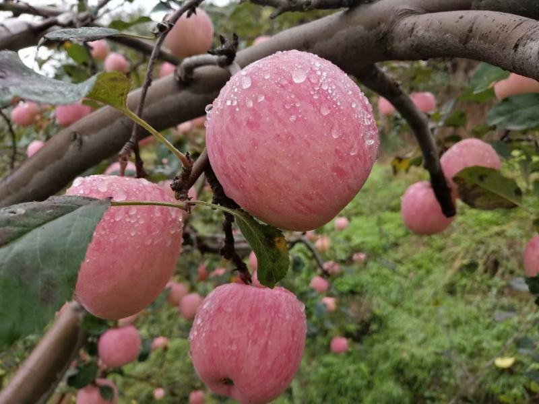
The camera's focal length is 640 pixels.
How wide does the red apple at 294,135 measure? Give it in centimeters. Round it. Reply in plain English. The real width of the red apple at 294,135 is roughly 8 centimeters.
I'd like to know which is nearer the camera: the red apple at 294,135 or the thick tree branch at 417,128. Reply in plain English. Out of the red apple at 294,135 and the thick tree branch at 417,128, closest to the camera is the red apple.
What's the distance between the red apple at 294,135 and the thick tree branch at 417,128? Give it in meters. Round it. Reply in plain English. The estimated distance from the thick tree branch at 417,128 to the red apple at 294,135 is 0.29 meters.
